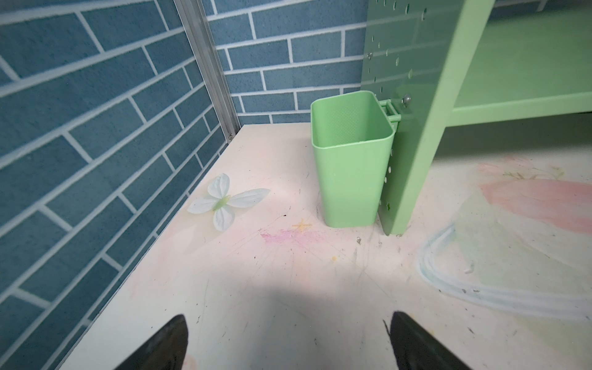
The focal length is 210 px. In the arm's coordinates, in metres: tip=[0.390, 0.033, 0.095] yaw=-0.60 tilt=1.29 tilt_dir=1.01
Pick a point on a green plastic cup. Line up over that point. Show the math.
Green plastic cup: pixel (354, 181)
Going straight down, the gripper lands at: (304, 362)
Gap right in the picture ≈ 0.055 m
Gap up in the picture ≈ 0.107 m
Picture right, in the arm's axes = (cos(yaw), sin(yaw)) = (cos(-0.60), sin(-0.60)) = (0.825, -0.565)
Picture up, in the arm's axes = (-sin(yaw), cos(yaw)) = (0.565, 0.825)
Move = gap right * picture right + gap up * picture up = 0.055 * (0.825, -0.565) + 0.107 * (0.565, 0.825) = (0.106, 0.057) m
Goal = tip + move = (0.390, 0.033) + (0.106, 0.057) = (0.496, 0.090) m
Length of the move = sqrt(0.106^2 + 0.057^2) = 0.120 m
Lined up already (within 0.02 m)? 0.120 >= 0.02, so no
